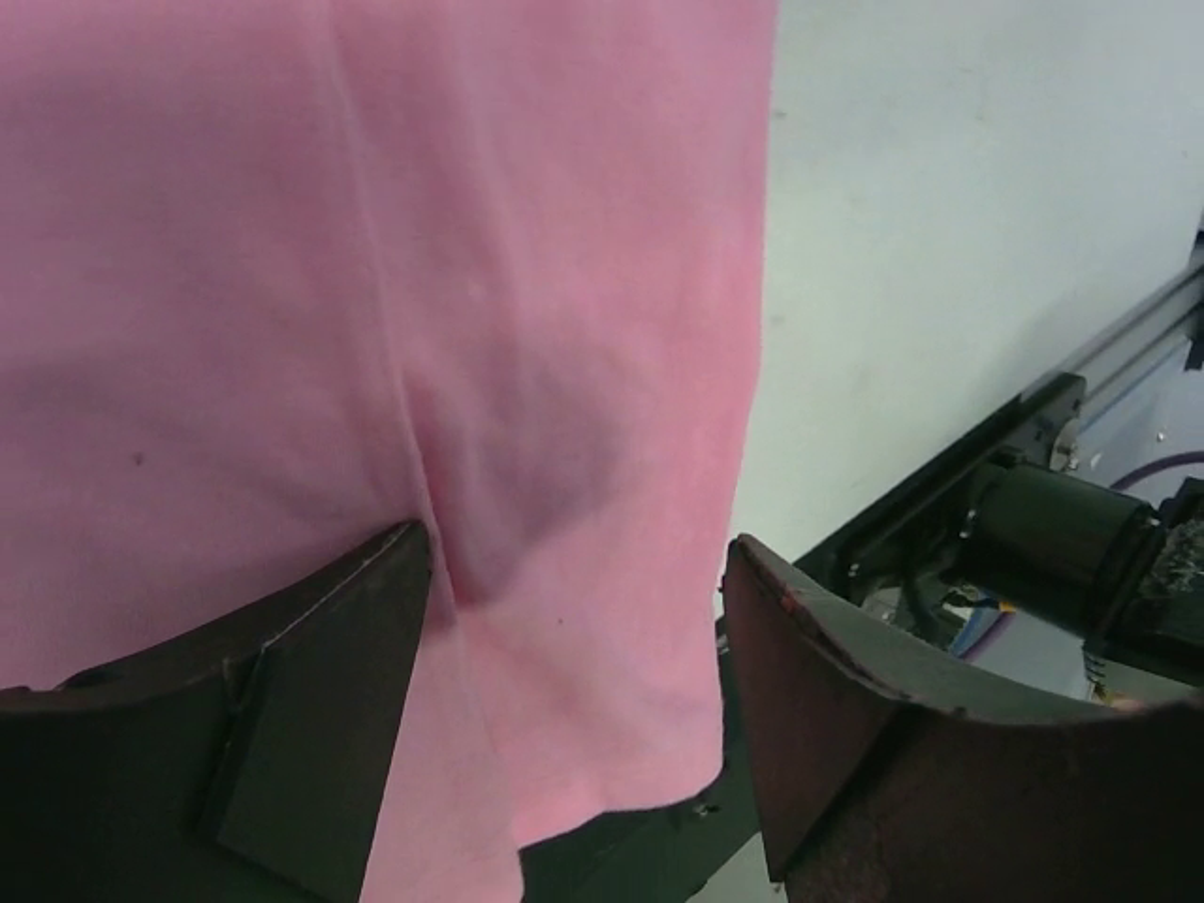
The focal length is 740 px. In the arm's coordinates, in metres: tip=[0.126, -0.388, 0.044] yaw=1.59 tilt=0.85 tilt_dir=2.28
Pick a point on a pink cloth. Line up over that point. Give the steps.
Pink cloth: at (358, 264)
Spot straight below the gripper: (504, 503)
Gap right in the picture ≈ -0.029 m
Gap up in the picture ≈ 0.055 m
Picture right, in the arm's axes = (cos(yaw), sin(yaw)) = (cos(1.59), sin(1.59)) = (-0.019, 1.000)
Picture up, in the arm's axes = (-sin(yaw), cos(yaw)) = (-1.000, -0.019)
Move = gap right × picture right + gap up × picture up = -0.029 × (-0.019, 1.000) + 0.055 × (-1.000, -0.019) = (-0.054, -0.030) m
Goal = tip + move = (0.126, -0.388) + (-0.054, -0.030) = (0.072, -0.418) m
Length of the move = √((-0.054)² + (-0.030)²) = 0.062 m
Lined up before moving (within 0.02 m)? 0.062 ≥ 0.02, so no
